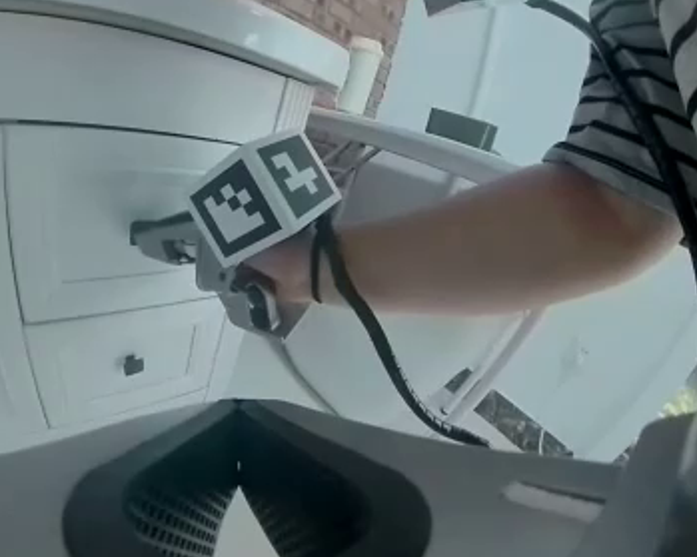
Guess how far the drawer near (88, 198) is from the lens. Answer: Approximately 20.7 centimetres.
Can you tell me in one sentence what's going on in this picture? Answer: A person in a striped shirt is holding a hand-held device with a patterned cube on it up to the front of a white cabinet.
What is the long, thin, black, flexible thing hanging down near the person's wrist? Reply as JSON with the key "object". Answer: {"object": "cable"}
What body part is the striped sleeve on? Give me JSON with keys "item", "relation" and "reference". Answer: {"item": "striped sleeve", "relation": "on", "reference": "the person's upper arm"}
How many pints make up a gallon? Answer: Eight pints
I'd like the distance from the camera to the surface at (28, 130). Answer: The surface at (28, 130) sits about 13.5 centimetres away.
